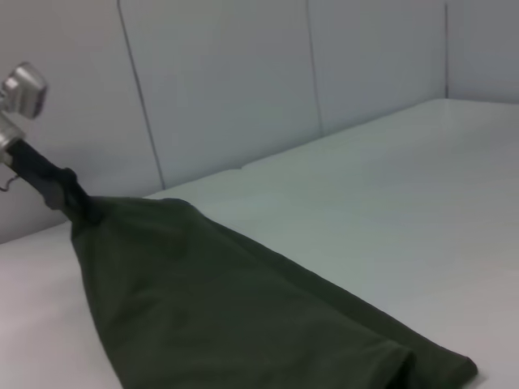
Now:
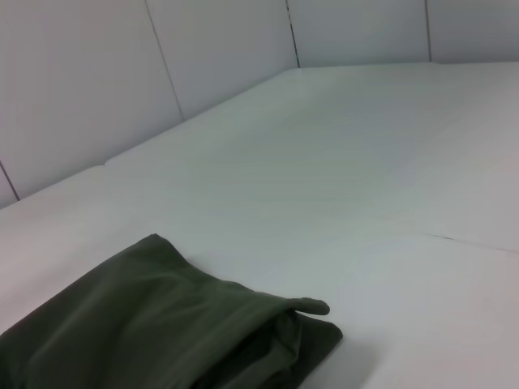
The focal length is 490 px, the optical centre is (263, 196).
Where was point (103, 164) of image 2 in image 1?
[241, 167]
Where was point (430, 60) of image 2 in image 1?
out of view
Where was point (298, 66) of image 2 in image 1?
[446, 96]
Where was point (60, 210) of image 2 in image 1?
[201, 204]
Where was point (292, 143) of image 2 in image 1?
[435, 175]
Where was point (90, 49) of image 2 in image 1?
[249, 59]
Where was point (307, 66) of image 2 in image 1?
[456, 97]
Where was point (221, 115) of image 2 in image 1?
[359, 136]
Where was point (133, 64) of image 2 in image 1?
[284, 77]
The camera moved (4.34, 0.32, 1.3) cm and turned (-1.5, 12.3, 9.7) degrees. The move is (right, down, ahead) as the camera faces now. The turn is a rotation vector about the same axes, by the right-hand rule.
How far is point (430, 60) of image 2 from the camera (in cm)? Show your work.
Match in image 1: out of view, so can't triangulate
Depth ~ 102.8 cm
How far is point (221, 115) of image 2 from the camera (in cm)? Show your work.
Match in image 1: (359, 136)
Lens distortion: small
Corrected for the turn = (359, 136) rotated by (1.5, -12.3, -9.7) degrees = (241, 118)
Shift in x = 241 - 221 = 20 px
Pixels from centre = 241 - 263 = -22 px
Depth = (focal length * move right - pixels from centre * move ahead) / shift = (490 * 4.34 - (-22) * 1.3) / 20 = (2126.6 - (-28.6)) / 20 = 2155.2 / 20 = 107.8 cm
